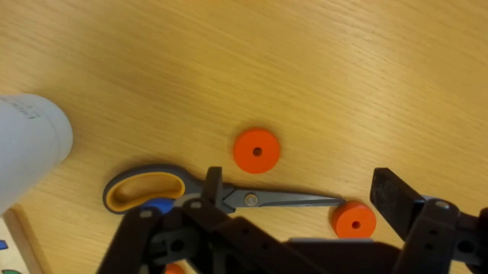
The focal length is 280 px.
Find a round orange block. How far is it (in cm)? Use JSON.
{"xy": [353, 217], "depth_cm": 23.9}
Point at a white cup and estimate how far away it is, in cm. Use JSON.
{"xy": [36, 131], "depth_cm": 17.2}
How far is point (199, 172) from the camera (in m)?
0.228
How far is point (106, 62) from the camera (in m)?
0.200
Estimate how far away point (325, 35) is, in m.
0.202
